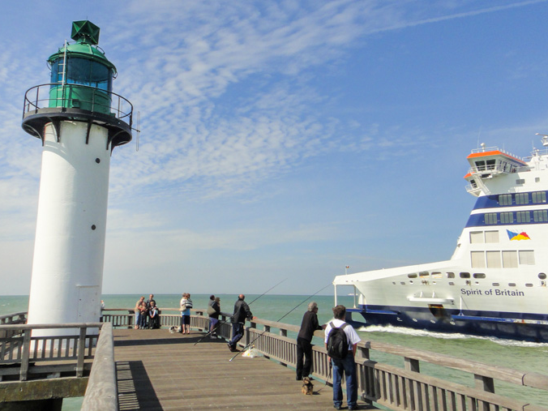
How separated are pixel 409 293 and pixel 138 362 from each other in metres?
24.5

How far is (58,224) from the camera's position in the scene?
1201 cm

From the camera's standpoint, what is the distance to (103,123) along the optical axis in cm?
1303

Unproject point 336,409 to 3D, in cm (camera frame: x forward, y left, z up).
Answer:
(601, -87, -289)

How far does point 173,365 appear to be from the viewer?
940 cm

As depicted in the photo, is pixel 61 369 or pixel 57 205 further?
pixel 57 205

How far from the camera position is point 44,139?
12.6 metres

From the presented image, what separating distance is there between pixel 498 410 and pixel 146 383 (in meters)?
5.78

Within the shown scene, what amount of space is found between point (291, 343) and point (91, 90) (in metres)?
9.94

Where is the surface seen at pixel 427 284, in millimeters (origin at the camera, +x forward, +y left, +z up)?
(29750, -10569, -5502)

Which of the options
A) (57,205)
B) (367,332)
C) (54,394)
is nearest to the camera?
(54,394)

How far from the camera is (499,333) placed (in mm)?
27488

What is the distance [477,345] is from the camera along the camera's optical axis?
1034 inches

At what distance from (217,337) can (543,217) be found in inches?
977

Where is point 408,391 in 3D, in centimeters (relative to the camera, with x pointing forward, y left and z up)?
(543, -170, -235)

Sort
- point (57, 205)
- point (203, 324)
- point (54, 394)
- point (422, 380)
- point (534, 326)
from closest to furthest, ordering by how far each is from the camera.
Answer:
1. point (422, 380)
2. point (54, 394)
3. point (57, 205)
4. point (203, 324)
5. point (534, 326)

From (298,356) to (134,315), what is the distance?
13622mm

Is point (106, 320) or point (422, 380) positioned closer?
point (422, 380)

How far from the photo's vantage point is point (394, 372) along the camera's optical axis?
5.71 meters

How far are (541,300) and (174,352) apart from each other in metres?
25.0

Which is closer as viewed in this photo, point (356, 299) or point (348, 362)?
point (348, 362)

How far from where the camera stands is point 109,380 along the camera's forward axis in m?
3.46

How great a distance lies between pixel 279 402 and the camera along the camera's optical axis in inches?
252
